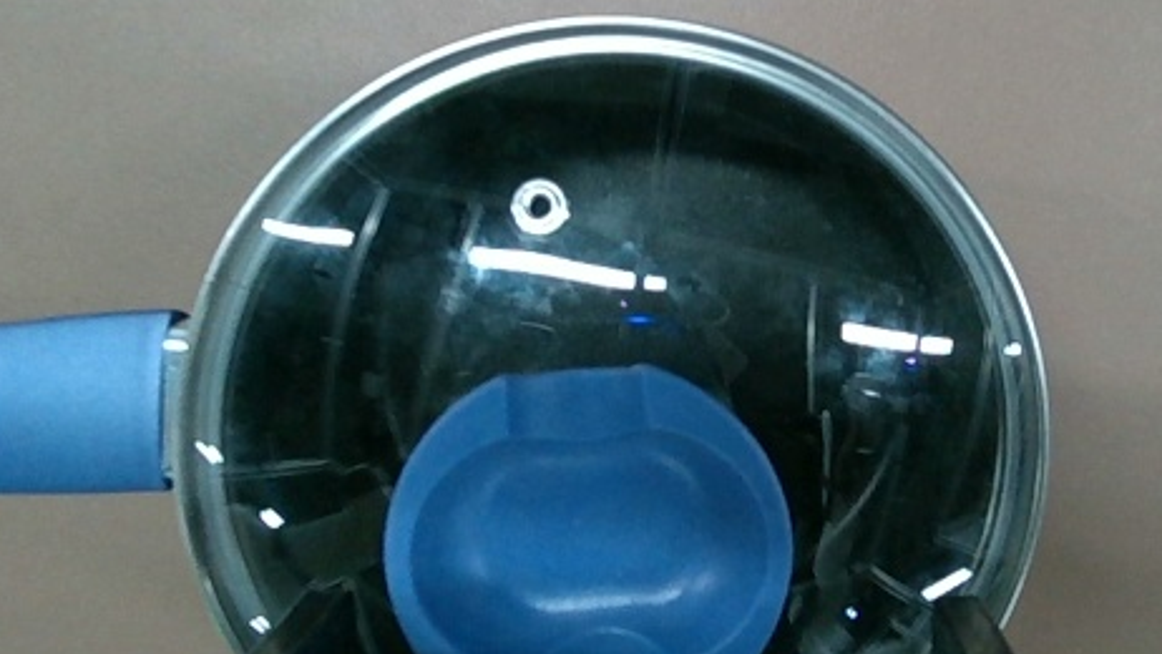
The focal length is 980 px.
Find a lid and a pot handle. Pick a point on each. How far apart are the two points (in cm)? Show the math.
Lid: pixel (592, 285), depth ≈ 16.7 cm
Pot handle: pixel (16, 408), depth ≈ 17.4 cm
Offset in the image plane ≈ 10.7 cm
Depth offset = 17.4 - 16.7 = 0.7 cm
Total distance = √(offset in the image plane² + depth offset²) = √(10.7² + 0.7²) = 10.7 cm
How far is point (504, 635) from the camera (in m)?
0.138
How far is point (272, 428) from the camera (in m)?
0.171
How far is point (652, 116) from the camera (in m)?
0.166
